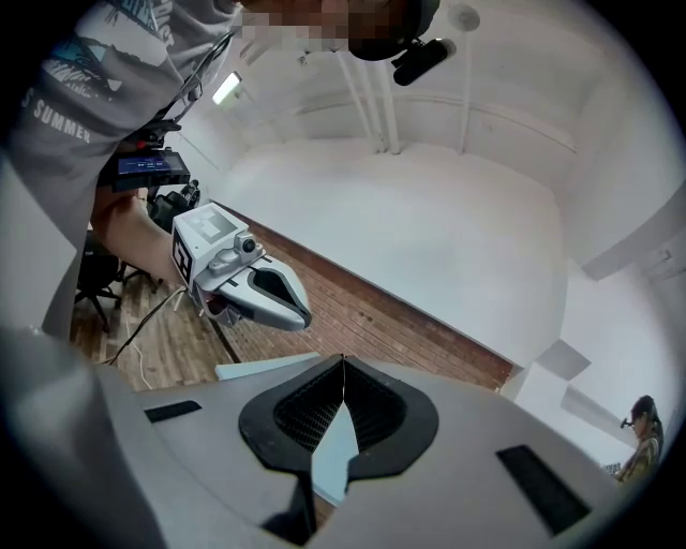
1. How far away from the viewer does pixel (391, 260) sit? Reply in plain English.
Along the camera's viewing axis, pixel (391, 260) is 105.0 centimeters out.
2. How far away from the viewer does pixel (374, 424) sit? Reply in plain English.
Along the camera's viewing axis, pixel (374, 424) is 7.2 centimeters out.
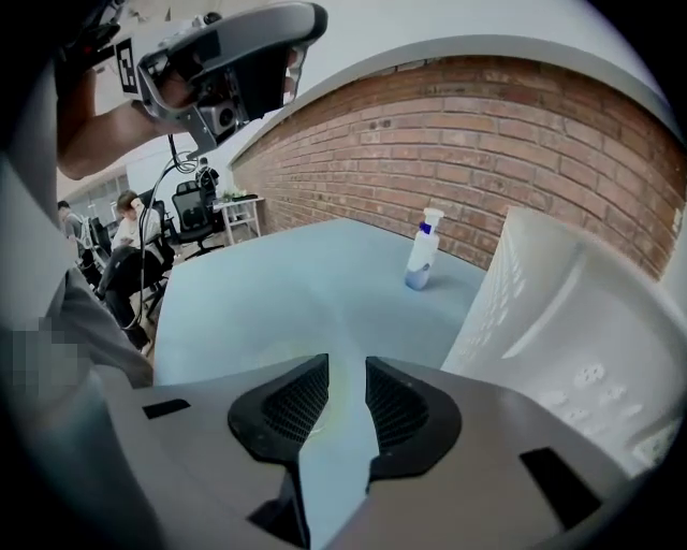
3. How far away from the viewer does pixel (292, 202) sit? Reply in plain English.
Along the camera's viewing axis, pixel (292, 202) is 120.4 centimeters out.
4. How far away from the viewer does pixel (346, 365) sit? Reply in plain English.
Along the camera's viewing axis, pixel (346, 365) is 19.4 centimeters out.
